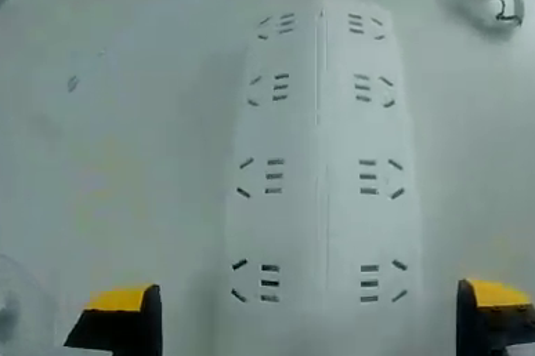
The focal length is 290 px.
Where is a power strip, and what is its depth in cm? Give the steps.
Location: (318, 186)
Edges: (225, 182), (417, 192)
Apparent size = √((417 − 225)² + (192 − 182)²) = 192 px
Actual size ≈ 8.6 cm
Distance from the camera = focal length × actual size ÷ apparent size = 290 × 8.6 ÷ 192 = 13.0 cm
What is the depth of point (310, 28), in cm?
15.1
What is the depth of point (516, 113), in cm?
16.5
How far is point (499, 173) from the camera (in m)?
0.151
